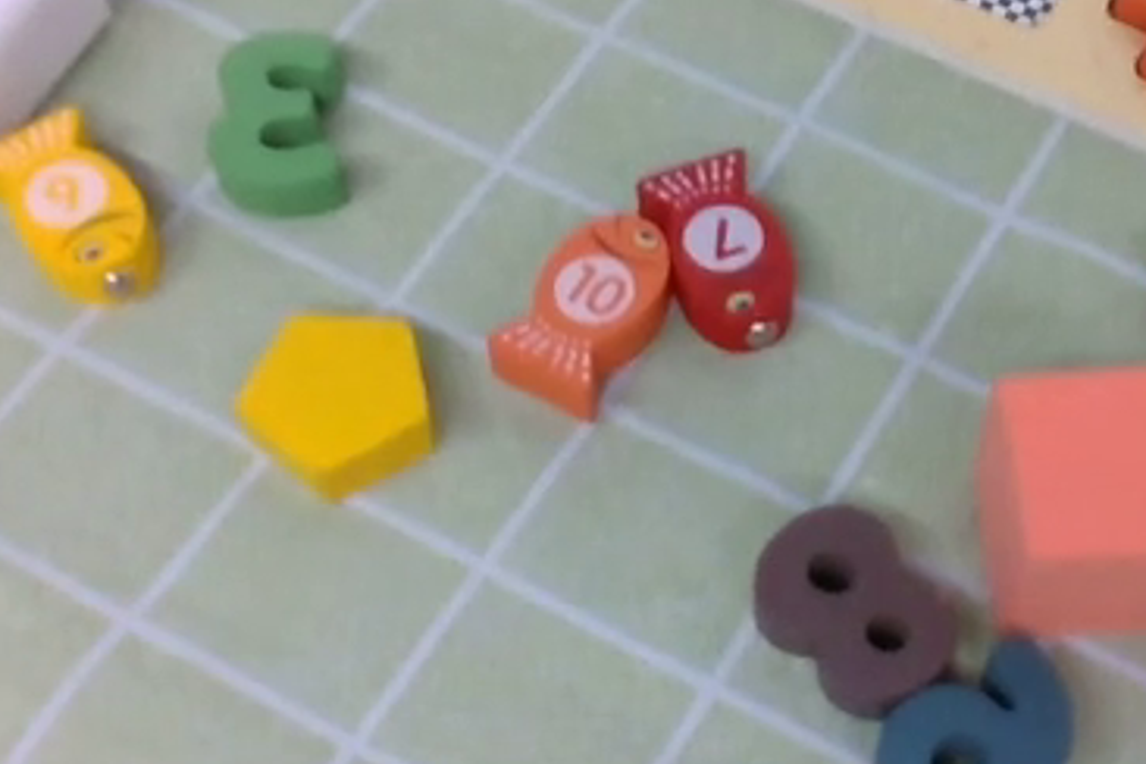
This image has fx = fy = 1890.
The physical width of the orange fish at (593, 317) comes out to 2 cm.
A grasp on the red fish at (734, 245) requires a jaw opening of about 2 cm.
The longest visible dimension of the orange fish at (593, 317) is 4 cm.
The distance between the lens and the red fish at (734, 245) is 36 cm.
